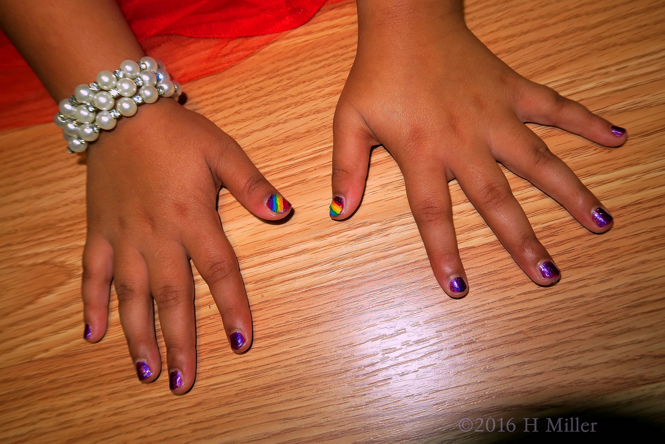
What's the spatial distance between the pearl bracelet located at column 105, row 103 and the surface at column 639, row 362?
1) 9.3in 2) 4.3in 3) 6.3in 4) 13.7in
1
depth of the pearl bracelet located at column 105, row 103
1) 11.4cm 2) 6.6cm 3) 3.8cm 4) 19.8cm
4
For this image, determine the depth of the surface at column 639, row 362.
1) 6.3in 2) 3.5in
1
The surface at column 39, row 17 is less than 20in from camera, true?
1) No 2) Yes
2
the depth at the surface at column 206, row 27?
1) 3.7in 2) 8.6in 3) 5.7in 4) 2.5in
2
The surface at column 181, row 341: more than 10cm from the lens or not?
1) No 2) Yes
2
